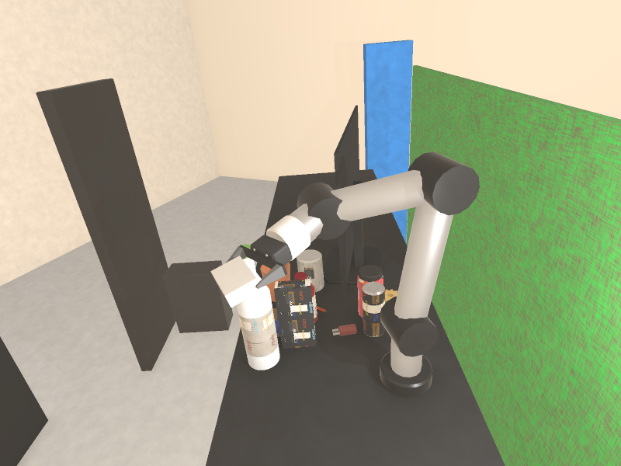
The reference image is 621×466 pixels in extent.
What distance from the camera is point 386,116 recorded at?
2.660m

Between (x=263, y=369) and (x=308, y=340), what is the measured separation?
12.5cm

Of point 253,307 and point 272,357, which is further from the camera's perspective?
point 272,357

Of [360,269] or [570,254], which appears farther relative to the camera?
[360,269]

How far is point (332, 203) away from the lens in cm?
68.1

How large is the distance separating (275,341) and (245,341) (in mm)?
69

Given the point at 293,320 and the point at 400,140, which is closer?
the point at 293,320

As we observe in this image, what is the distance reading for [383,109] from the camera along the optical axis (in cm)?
263.9

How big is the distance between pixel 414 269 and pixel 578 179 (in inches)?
14.03

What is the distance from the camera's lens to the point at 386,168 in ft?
9.274

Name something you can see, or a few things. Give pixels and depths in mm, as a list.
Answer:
- box [295,313]: 892 mm
- bottle [258,326]: 829 mm
- monitor [355,227]: 1159 mm
- plug [345,330]: 954 mm

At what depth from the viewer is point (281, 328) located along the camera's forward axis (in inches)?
35.86

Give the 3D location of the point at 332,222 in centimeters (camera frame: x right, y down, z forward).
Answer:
(4.0, -1.9, 69.7)

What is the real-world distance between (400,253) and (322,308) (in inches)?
15.30

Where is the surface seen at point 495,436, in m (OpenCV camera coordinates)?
(0.571, 0.627, 1.190)

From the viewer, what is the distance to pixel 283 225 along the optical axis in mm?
660

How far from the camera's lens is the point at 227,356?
223.6cm

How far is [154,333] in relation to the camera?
7.337 feet
